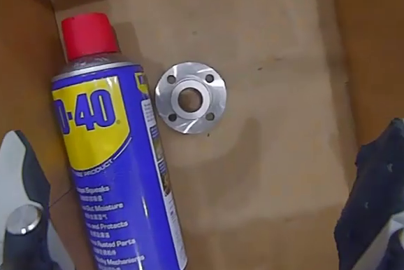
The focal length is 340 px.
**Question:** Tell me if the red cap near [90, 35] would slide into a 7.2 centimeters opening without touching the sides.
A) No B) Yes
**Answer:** B) Yes

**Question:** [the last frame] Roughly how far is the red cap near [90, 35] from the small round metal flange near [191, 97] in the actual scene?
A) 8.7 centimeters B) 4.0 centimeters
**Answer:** A) 8.7 centimeters

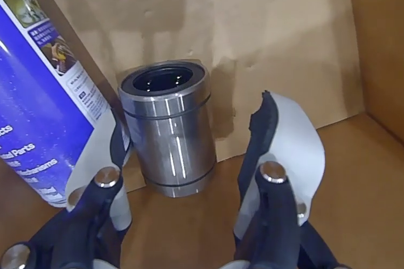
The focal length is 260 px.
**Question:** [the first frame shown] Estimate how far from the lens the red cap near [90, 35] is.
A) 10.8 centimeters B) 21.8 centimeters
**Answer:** B) 21.8 centimeters

